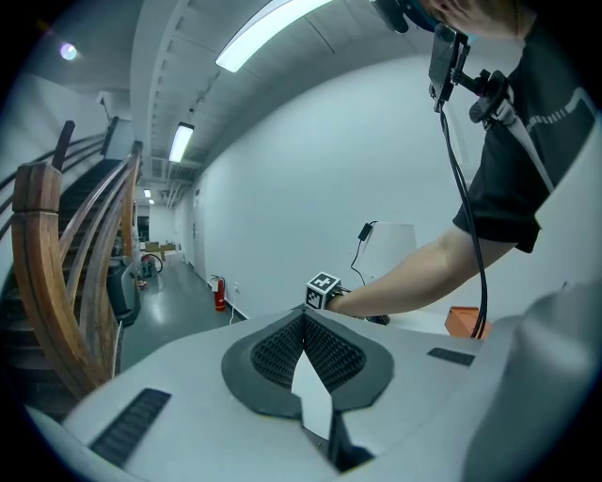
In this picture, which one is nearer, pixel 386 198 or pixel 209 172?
pixel 386 198

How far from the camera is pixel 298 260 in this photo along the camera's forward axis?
0.952 metres

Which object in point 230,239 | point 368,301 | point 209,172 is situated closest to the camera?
point 368,301

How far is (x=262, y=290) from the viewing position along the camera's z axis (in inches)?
47.75

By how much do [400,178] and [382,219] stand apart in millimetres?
209

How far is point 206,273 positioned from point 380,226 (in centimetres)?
270.1

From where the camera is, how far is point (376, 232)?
44.5cm

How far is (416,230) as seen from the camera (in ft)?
1.693

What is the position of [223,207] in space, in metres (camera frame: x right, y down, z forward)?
(-0.990, -0.409, 1.623)

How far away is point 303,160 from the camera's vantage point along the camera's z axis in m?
0.876

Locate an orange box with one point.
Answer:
(463, 321)

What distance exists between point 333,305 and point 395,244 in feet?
0.939

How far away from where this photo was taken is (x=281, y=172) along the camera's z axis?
1001 mm

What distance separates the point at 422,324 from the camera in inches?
15.53

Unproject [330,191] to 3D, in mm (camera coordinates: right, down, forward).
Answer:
(159, -276, 773)

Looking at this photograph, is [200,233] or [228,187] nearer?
[228,187]

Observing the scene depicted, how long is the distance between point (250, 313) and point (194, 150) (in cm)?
287.1

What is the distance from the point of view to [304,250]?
92.0cm
